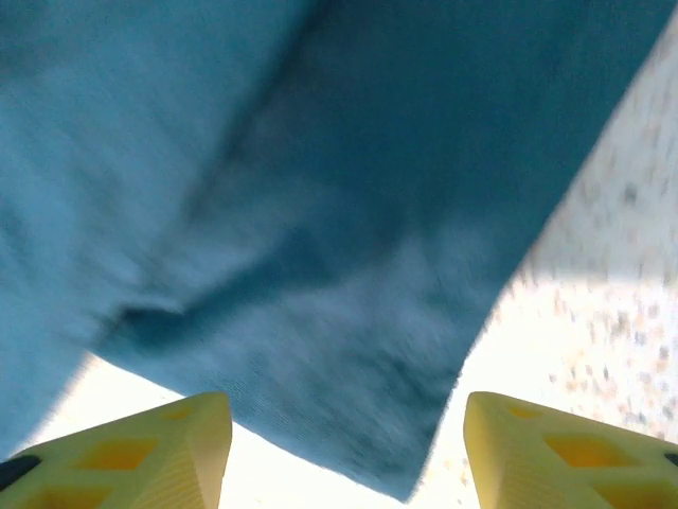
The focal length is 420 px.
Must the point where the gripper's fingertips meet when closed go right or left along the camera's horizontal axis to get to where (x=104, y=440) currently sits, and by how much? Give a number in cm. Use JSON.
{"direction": "left", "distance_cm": 4.2}

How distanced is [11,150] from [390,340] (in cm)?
15.0

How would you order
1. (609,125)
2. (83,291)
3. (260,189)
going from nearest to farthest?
(609,125) → (260,189) → (83,291)

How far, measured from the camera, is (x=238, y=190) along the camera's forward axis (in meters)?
0.131

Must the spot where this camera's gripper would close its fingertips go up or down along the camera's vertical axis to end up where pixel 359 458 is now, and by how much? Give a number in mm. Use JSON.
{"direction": "down", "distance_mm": 39}

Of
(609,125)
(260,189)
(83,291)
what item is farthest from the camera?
(83,291)

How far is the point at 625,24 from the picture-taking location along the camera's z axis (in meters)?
0.097

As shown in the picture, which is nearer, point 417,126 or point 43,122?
point 417,126

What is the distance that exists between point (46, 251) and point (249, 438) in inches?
4.18

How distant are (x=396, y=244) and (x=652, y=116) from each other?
0.235 feet

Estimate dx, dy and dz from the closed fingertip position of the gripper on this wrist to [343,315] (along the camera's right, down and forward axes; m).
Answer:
(0.000, -0.016, 0.043)

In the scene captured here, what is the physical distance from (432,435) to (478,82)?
11.2cm

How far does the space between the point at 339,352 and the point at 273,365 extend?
1.00 inches

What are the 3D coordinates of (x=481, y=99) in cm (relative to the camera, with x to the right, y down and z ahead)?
(3.7, -4.2, 10.9)

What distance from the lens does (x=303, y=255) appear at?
0.433 feet

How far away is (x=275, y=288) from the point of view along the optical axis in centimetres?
13.8

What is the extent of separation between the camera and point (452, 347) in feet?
0.429

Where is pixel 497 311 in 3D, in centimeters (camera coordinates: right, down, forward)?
(4.7, 1.6, 12.4)

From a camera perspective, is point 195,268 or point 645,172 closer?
point 645,172

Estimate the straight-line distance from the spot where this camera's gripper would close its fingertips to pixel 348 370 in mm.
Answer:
49

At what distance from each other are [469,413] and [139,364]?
0.422 ft

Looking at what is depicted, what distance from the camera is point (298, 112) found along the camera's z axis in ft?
0.393

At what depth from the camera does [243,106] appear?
0.122m

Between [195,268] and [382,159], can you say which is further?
[195,268]

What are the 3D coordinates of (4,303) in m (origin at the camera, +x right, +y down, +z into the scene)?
(-0.139, 0.019, 0.170)

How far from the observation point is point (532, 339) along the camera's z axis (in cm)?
12.4

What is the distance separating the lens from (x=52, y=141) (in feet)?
0.468
